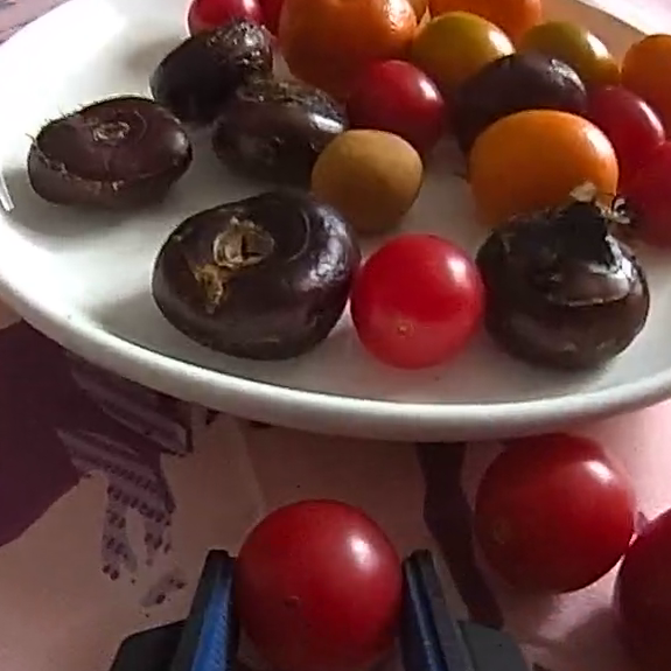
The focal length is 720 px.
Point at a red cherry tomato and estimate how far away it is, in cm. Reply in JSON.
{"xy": [319, 605], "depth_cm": 10.4}
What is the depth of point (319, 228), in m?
0.15
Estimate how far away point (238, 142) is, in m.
0.19
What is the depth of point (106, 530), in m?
0.14
